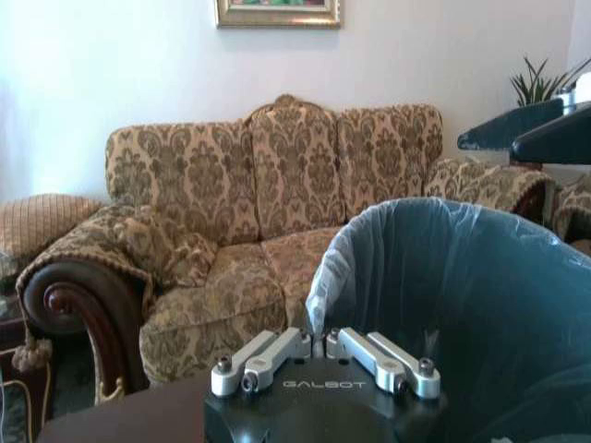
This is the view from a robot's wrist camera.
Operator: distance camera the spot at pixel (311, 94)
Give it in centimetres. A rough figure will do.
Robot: about 205 centimetres
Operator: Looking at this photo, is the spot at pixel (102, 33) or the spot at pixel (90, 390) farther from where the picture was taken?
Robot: the spot at pixel (102, 33)
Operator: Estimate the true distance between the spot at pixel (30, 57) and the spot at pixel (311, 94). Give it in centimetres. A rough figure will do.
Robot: about 158 centimetres
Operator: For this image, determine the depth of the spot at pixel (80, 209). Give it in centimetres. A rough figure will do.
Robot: about 147 centimetres
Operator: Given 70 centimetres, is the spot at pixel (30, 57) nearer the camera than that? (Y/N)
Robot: N
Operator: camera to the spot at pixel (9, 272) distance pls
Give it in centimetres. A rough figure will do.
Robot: about 123 centimetres
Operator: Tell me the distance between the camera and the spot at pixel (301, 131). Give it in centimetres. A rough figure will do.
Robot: about 178 centimetres
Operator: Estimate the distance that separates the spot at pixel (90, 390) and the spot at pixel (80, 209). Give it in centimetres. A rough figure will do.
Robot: about 68 centimetres
